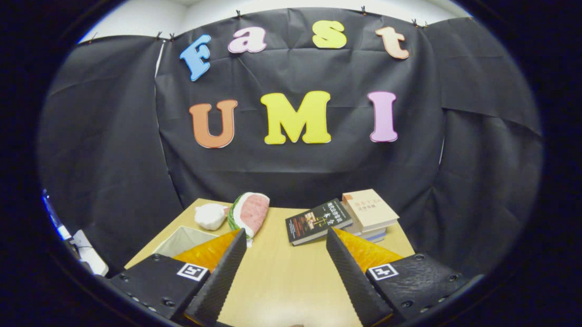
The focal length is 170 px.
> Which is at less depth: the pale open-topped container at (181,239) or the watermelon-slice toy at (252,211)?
the pale open-topped container
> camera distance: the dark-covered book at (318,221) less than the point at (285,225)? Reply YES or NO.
YES
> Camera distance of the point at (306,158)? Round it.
approx. 90 centimeters
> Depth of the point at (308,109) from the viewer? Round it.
approx. 81 centimeters
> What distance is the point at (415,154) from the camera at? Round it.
approx. 80 centimeters
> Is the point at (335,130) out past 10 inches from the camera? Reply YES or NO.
YES
